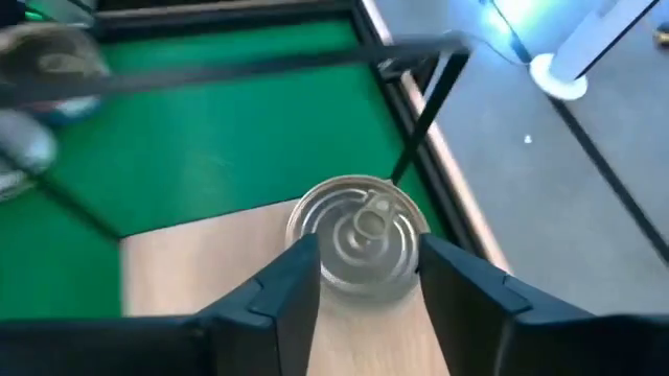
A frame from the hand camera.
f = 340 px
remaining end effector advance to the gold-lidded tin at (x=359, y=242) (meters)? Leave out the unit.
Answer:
0.086
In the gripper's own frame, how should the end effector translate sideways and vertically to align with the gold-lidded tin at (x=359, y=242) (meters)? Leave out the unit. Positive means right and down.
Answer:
(0.003, 0.047)
